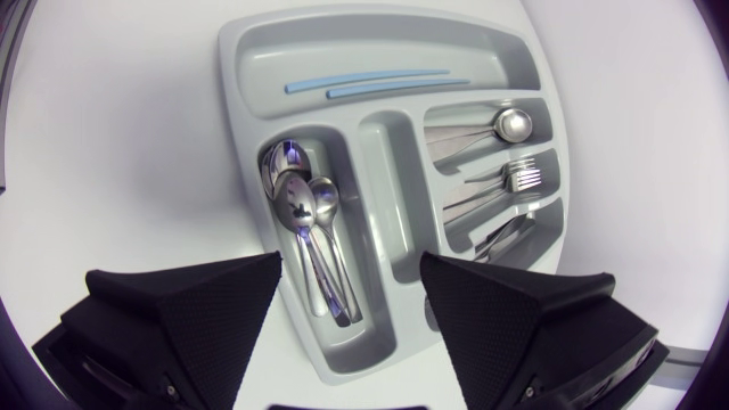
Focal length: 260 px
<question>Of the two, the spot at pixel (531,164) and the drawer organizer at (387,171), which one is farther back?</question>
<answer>The spot at pixel (531,164) lies farther out.</answer>
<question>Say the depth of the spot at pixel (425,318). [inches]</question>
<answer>About 7.4 inches from the camera.</answer>
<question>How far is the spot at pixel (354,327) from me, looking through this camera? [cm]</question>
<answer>Approximately 20.3 centimetres.</answer>
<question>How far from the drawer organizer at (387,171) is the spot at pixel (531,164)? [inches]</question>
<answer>It comes to 8.8 inches.</answer>
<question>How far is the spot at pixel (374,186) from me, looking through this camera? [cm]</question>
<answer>The camera is 20.3 centimetres from the spot at pixel (374,186).</answer>
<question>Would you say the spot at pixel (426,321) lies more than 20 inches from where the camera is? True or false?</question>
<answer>false</answer>
